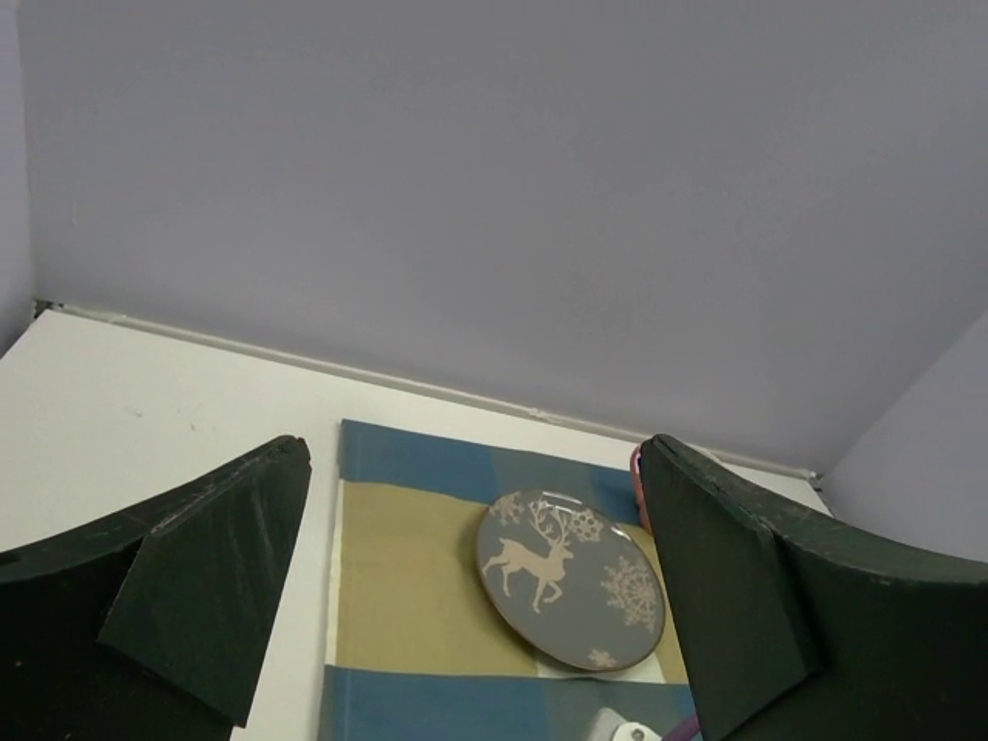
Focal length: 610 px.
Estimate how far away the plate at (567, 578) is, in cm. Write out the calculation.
Physical span ≈ 20.9 cm
Opposite edges: (483, 518), (656, 645)
Span in the image = √((656 − 483)² + (645 − 518)²) = 215 px
Distance = focal length × physical span / span in the image = 610 × 20.9 / 215 = 59.3 cm
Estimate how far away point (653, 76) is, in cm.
60.8
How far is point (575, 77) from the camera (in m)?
0.601
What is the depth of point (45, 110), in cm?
56.4
